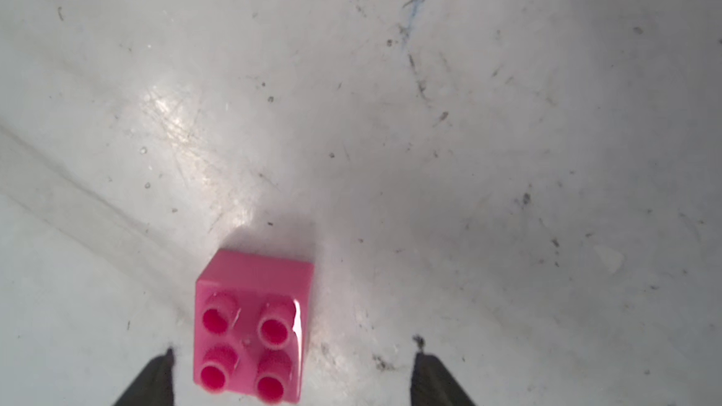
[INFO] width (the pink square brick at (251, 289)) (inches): 1.2
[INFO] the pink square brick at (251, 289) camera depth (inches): 4.5
